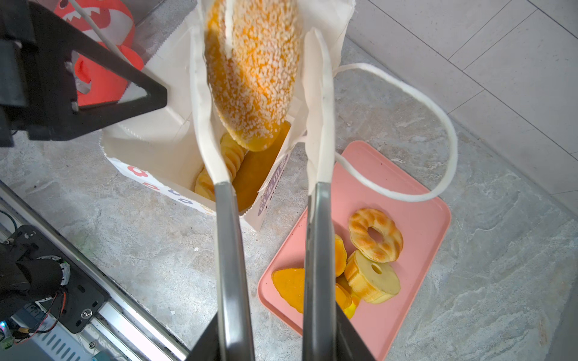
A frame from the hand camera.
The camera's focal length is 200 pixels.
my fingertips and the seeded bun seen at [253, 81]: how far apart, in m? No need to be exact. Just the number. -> 0.12
